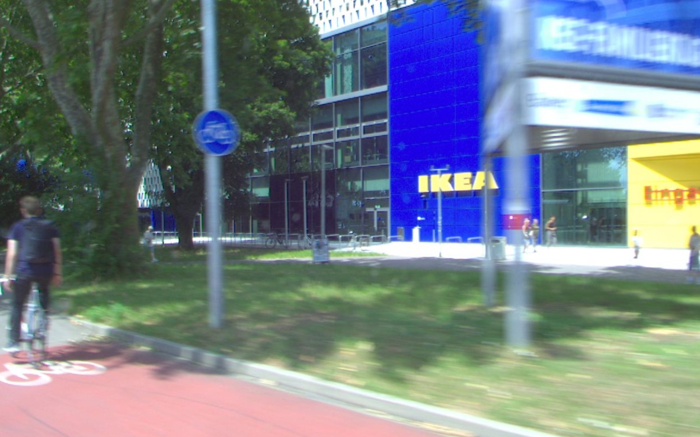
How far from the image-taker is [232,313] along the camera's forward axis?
8658 mm

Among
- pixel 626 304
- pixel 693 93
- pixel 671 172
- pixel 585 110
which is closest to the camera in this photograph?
pixel 585 110

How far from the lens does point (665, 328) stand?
701cm

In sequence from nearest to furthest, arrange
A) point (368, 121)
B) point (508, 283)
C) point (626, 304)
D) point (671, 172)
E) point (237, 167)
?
1. point (626, 304)
2. point (508, 283)
3. point (671, 172)
4. point (237, 167)
5. point (368, 121)

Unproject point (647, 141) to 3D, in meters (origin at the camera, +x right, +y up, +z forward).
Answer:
(3.89, 0.96, 7.57)

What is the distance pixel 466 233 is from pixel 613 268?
14.6 meters

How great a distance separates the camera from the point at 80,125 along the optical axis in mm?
13403

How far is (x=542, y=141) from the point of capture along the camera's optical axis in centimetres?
848

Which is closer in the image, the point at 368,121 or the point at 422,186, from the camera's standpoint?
the point at 422,186

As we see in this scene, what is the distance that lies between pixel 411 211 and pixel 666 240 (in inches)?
608

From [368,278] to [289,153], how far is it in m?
34.7

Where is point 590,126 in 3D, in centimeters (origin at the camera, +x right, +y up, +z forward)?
(250, 92, 603)

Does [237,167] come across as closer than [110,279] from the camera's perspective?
No

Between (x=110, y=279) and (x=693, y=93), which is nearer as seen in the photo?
(x=693, y=93)

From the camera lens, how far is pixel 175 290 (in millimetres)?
11349

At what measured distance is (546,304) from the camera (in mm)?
9607

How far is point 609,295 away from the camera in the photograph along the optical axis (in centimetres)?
1016

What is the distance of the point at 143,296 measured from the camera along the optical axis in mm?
10631

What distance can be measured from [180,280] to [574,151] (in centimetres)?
902

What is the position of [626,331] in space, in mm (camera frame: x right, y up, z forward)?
(3269, -1291, 6863)

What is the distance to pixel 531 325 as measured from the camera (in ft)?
24.0

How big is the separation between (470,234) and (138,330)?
95.1ft

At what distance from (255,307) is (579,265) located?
670 inches
